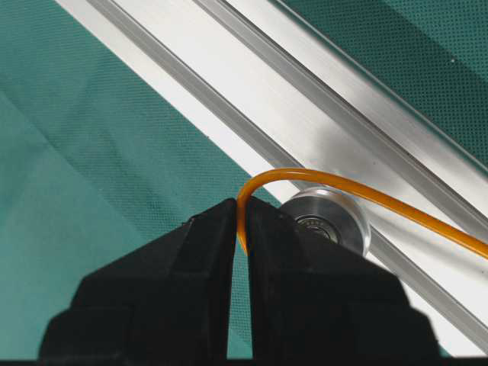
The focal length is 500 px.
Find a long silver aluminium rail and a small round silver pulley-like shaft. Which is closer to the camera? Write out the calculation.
Long silver aluminium rail: at (252, 107), depth ≈ 19.8 cm
Small round silver pulley-like shaft: at (327, 217), depth ≈ 15.4 cm
Comparison: 15.4 < 19.8
Closer: small round silver pulley-like shaft
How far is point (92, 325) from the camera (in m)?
0.069
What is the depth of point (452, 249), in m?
0.180
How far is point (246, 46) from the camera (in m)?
0.192
